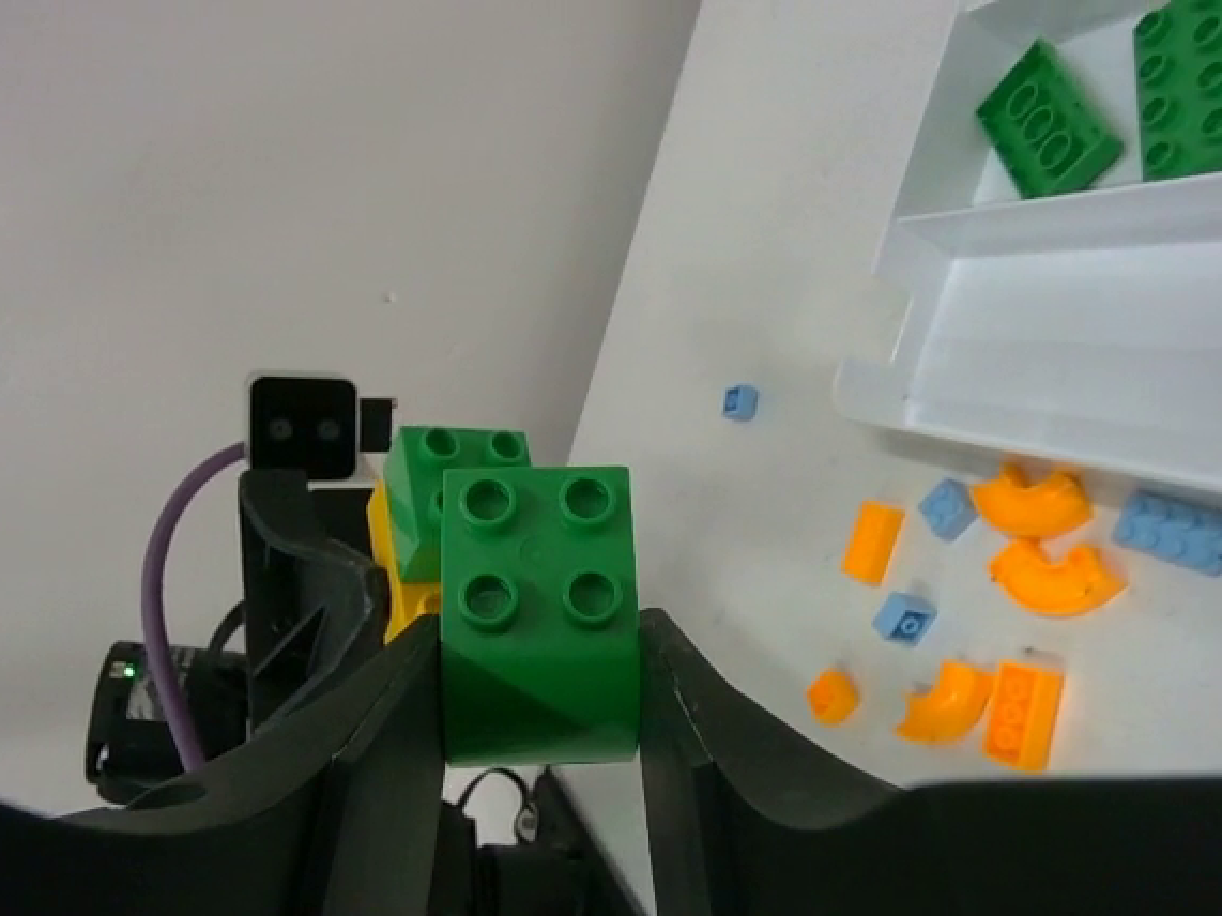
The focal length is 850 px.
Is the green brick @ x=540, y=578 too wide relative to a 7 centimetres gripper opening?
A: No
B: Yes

A

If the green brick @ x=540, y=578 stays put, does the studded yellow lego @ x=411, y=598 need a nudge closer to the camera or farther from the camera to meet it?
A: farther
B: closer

B

